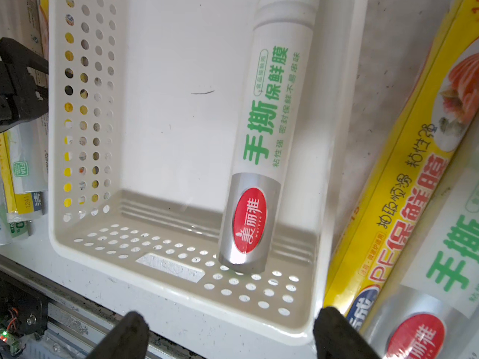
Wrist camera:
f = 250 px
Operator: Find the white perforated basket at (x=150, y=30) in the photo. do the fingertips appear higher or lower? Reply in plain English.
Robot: In the photo, the fingertips appear lower than the white perforated basket at (x=150, y=30).
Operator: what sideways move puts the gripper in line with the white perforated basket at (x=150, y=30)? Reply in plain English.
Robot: The sideways correction needed to align the end effector with the white perforated basket is 3.2 in to the left.
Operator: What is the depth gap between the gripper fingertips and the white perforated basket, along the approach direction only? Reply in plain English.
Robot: Counting only the direction the gripper points, the white perforated basket is ahead of the jaw tips by 9.9 in.
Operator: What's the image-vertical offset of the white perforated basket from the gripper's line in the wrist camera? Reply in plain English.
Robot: According to the wrist camera, the white perforated basket sits relative to the claw's center line at 4.3 in up.
